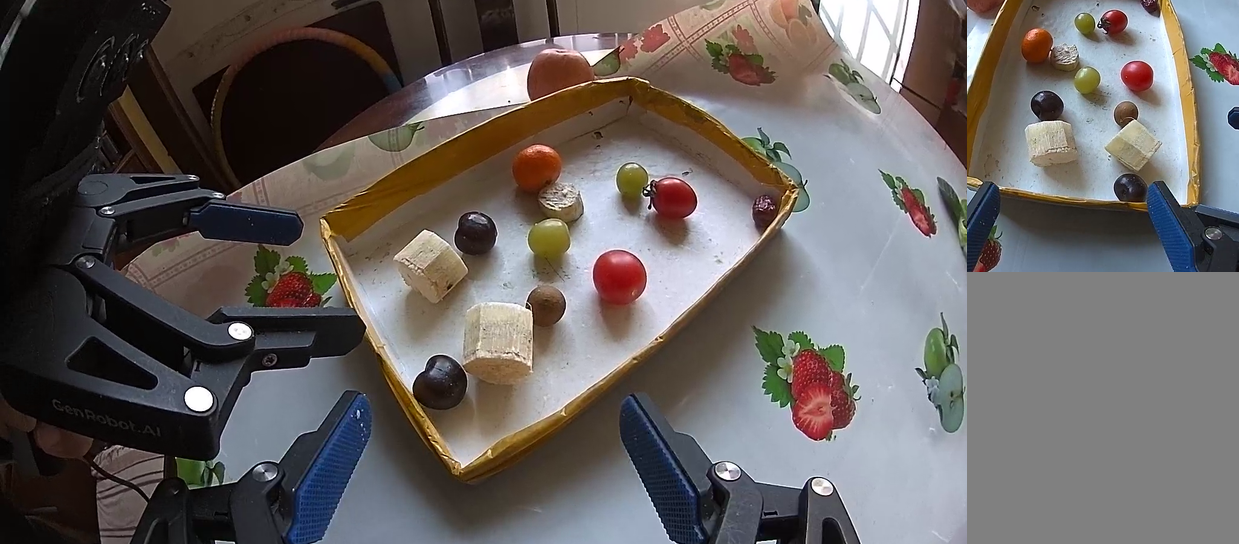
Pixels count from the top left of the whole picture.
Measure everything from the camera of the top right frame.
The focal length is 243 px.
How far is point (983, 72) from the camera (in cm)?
20.1
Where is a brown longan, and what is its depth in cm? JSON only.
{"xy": [1125, 111], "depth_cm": 20.6}
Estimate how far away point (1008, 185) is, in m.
0.191
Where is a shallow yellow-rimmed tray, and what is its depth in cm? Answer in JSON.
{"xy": [1186, 83], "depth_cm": 21.2}
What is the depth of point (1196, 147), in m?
0.179
